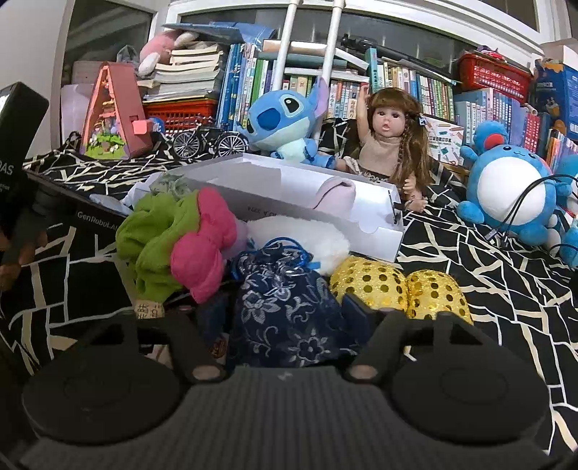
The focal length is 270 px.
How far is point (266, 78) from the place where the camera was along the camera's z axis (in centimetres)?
57.8

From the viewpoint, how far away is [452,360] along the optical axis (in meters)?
0.05

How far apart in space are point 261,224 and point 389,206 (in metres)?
0.26

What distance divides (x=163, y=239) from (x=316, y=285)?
0.282ft

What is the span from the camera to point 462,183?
1.696 ft

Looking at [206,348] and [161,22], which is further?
[161,22]

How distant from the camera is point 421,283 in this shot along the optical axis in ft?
0.56

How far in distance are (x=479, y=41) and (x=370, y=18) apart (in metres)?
0.36

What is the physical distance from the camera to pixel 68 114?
508 millimetres

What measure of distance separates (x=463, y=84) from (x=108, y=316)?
849mm

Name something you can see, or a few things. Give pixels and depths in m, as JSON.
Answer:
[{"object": "navy floral pouch", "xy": [289, 311], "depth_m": 0.119}]

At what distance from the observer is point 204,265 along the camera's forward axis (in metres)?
0.13

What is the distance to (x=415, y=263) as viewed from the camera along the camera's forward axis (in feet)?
0.86

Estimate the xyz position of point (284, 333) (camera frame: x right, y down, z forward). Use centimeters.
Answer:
(-0.1, 4.5, 11.3)

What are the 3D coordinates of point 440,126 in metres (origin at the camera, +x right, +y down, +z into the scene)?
(0.356, -0.240, 0.515)

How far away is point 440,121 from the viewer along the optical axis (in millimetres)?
511

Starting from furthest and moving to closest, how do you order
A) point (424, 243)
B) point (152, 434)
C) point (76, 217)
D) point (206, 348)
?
point (424, 243), point (76, 217), point (206, 348), point (152, 434)

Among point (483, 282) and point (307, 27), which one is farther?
point (307, 27)
